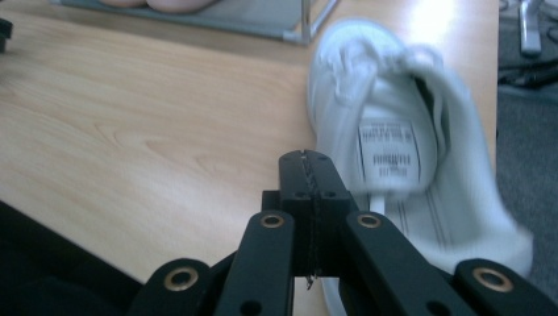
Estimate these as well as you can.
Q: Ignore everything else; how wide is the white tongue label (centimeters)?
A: 3.3
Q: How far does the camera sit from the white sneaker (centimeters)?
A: 18.6
